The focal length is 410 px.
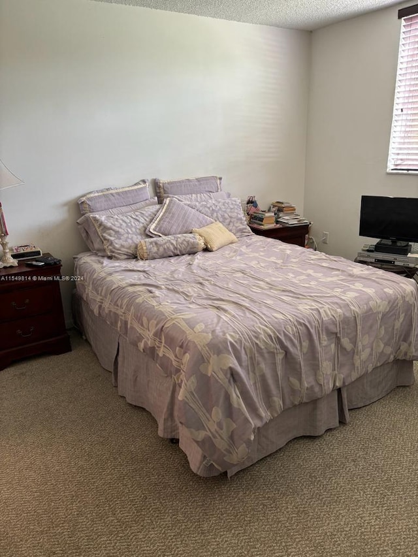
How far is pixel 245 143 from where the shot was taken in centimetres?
407

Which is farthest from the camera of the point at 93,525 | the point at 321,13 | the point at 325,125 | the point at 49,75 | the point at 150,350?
the point at 325,125

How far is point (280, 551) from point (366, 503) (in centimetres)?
44

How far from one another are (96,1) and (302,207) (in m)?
2.79

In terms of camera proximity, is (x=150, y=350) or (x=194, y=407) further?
(x=150, y=350)

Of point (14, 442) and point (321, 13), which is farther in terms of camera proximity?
point (321, 13)

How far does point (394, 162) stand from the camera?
146 inches

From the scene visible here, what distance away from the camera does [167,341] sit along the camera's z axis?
1.88 m

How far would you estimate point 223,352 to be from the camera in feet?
5.49

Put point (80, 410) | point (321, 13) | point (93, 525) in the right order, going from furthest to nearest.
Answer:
point (321, 13)
point (80, 410)
point (93, 525)

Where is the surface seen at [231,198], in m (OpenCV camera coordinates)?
(0.21, -0.76, 3.87)

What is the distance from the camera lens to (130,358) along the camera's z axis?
2346 mm

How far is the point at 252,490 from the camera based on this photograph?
1.78 meters

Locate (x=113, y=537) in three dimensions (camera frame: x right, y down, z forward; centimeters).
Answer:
(-37, 100, 158)

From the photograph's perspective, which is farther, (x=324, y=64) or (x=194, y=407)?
(x=324, y=64)

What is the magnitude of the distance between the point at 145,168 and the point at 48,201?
2.84 feet

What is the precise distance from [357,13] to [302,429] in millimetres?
3542

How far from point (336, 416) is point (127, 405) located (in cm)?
117

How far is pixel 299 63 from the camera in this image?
4.20m

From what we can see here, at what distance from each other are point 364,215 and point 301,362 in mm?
2132

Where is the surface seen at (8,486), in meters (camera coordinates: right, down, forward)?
(-0.90, 0.93, 1.84)

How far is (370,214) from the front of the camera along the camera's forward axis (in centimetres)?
353

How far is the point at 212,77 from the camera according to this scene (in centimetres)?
371
